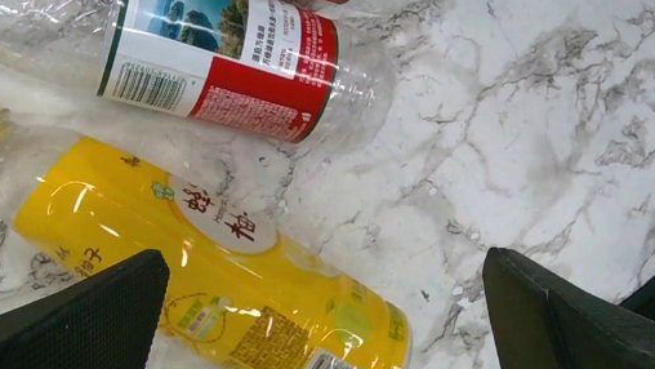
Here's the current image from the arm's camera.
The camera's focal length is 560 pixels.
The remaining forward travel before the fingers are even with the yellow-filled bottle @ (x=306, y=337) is 2 centimetres.
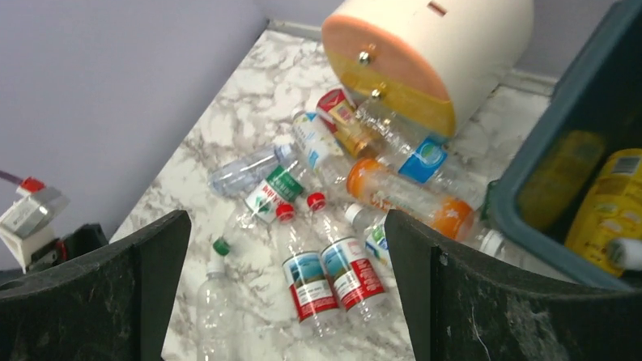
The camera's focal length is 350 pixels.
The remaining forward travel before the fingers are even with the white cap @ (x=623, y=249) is 7 centimetres.
